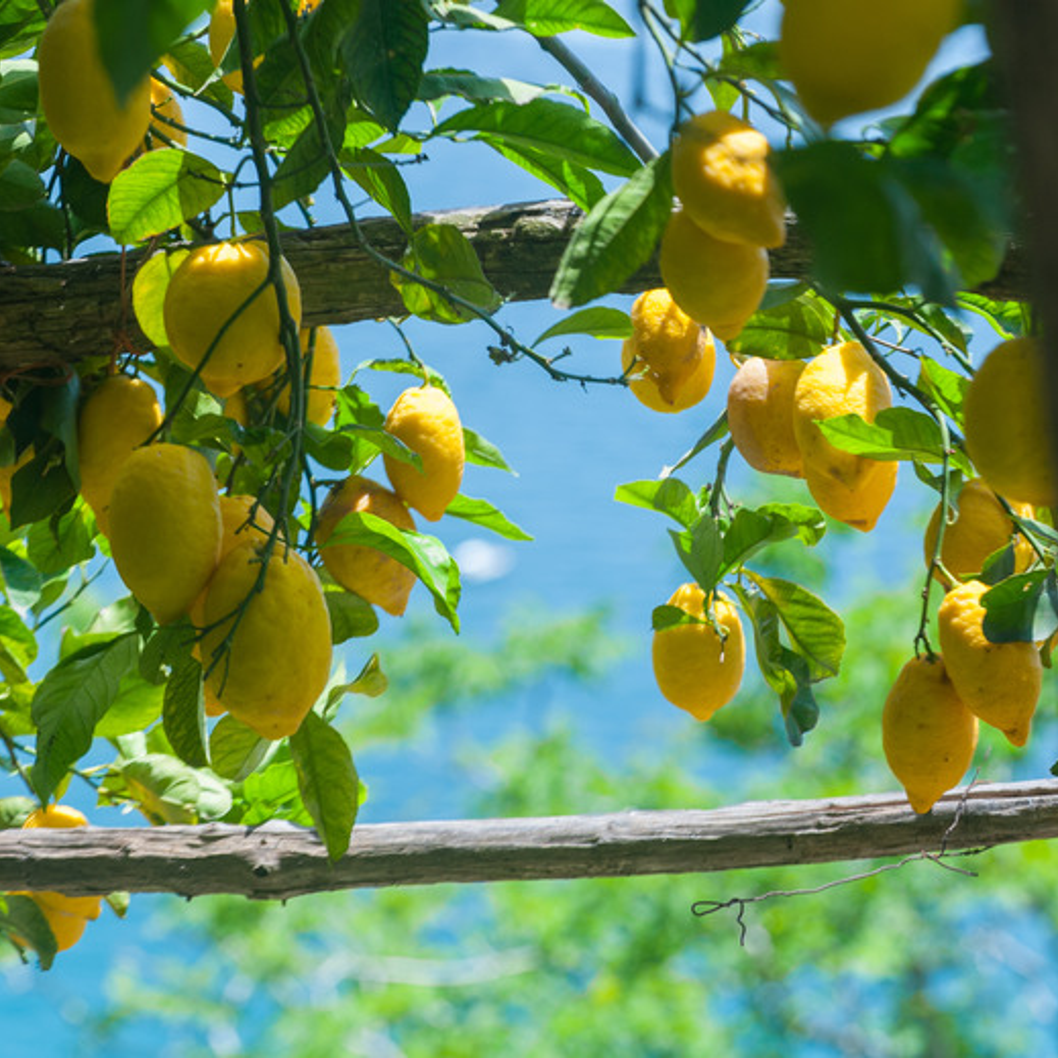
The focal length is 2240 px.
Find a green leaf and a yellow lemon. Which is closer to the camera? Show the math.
Green leaf: at (545, 133), depth ≈ 128.7 cm
Yellow lemon: at (266, 639), depth ≈ 114.1 cm
Compare the depths: 114.1 < 128.7
Closer: yellow lemon
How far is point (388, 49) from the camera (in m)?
1.10
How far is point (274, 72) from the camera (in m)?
1.24
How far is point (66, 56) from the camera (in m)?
1.10
